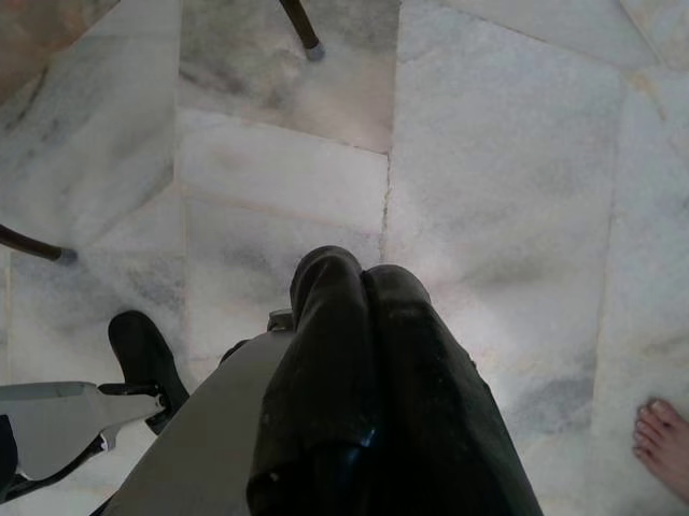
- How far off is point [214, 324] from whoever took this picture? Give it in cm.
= 63.1
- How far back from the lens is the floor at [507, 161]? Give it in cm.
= 61.3
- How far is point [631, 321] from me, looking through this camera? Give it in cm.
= 63.3
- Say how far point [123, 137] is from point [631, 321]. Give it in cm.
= 78.4
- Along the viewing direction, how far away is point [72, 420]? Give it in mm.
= 406
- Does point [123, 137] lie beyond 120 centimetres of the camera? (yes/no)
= no
